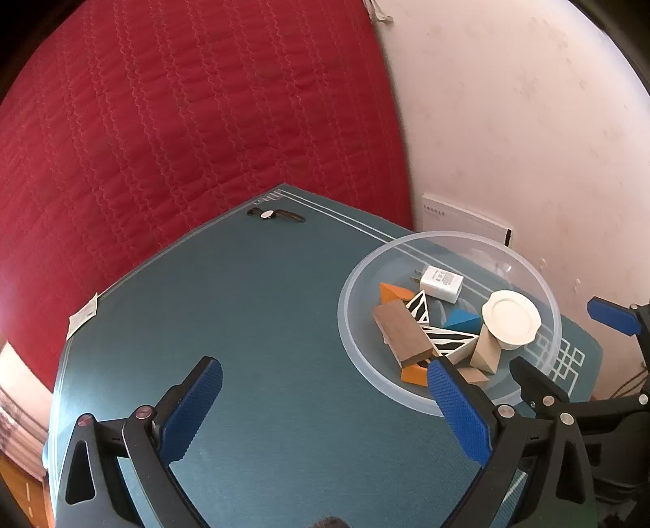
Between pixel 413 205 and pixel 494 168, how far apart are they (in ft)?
1.491

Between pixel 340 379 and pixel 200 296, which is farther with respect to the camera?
pixel 200 296

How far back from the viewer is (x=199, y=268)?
16.34 inches

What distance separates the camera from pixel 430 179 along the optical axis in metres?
0.870

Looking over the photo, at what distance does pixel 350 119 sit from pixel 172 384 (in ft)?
2.655

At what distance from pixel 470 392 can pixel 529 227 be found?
0.801m

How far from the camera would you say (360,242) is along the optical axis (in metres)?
0.354

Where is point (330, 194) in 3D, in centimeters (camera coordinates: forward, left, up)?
(76.0, -1.4, 28.7)

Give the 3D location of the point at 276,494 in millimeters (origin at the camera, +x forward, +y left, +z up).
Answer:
(137, 37, -156)

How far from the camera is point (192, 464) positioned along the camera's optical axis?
15.9 cm

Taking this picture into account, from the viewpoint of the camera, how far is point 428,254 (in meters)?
0.286

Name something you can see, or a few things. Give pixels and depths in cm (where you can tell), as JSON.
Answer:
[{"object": "wristwatch", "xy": [275, 213], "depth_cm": 49.8}, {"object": "red quilted bed", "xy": [183, 114], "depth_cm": 44.5}, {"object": "paper tag", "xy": [83, 317]}]

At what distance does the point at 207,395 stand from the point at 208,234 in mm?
522

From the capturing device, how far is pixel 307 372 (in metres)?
0.217

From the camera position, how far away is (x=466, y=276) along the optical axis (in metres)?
0.256

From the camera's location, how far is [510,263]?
23.7 centimetres

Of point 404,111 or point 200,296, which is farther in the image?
point 404,111

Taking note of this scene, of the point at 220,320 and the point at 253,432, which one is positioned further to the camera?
the point at 220,320
